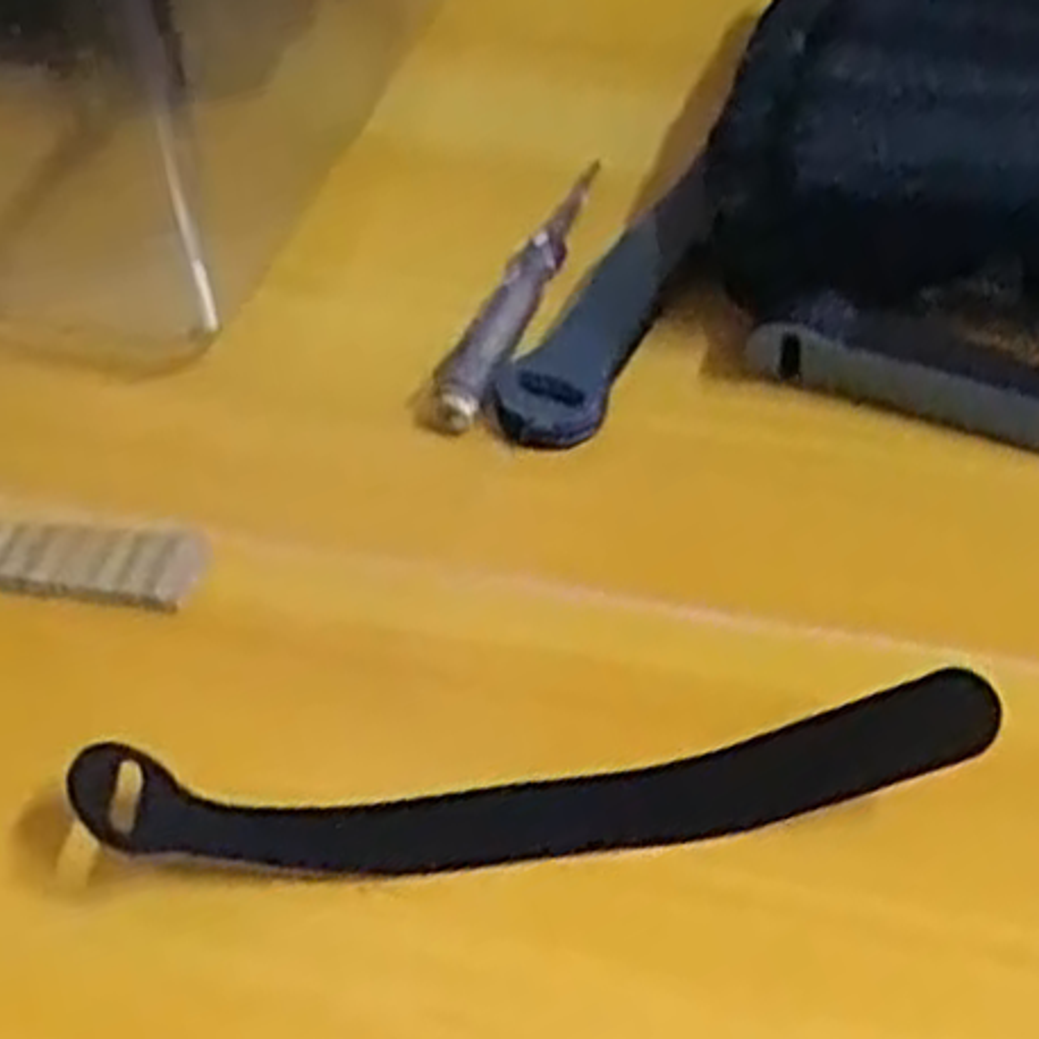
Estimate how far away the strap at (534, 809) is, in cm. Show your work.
Edge pixels: (80, 826), (989, 747)
Physical size parallel to the image plane ≈ 19.0 cm
Size in pixels = sqrt((989 - 80)^2 + (826 - 747)^2) = 912 px
Focal length ≈ 1640 px
Distance from the camera = focal length * physical size / size in pixels = 1640 * 19.0 / 912 = 34.2 cm
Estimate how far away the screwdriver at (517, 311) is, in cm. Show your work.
Edge pixels: (594, 160), (441, 431)
Physical size parallel to the image plane ≈ 8.9 cm
Size in pixels = sqrt((594 - 441)^2 + (431 - 160)^2) = 311 px
Distance from the camera = focal length * physical size / size in pixels = 1640 * 8.9 / 311 = 46.9 cm
